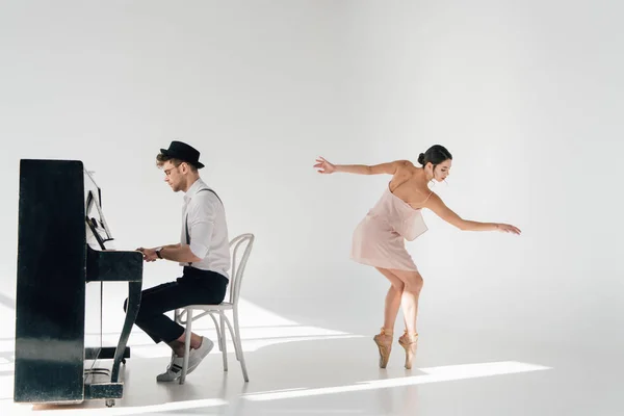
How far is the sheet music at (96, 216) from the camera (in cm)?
352.3
